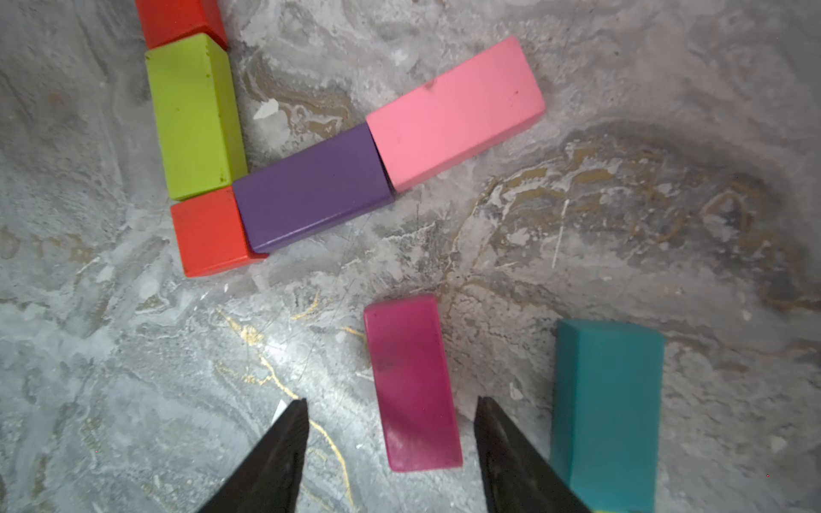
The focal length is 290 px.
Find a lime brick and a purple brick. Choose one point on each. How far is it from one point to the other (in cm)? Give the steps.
Lime brick: pixel (189, 66), depth ≈ 11.8 cm
Purple brick: pixel (323, 186), depth ≈ 11.2 cm
Difference in the image plane ≈ 7.4 cm
Depth difference = 11.8 − 11.2 = 0.6 cm
Straight-line distance = √(difference in the image plane² + depth difference²) = √(7.4² + 0.6²) = 7.4 cm
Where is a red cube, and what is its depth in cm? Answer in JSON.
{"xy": [215, 250], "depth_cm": 11.8}
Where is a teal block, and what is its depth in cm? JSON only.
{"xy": [608, 355], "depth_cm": 10.0}
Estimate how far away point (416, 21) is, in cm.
12.1
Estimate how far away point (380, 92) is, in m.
0.124
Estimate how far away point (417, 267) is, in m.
0.123
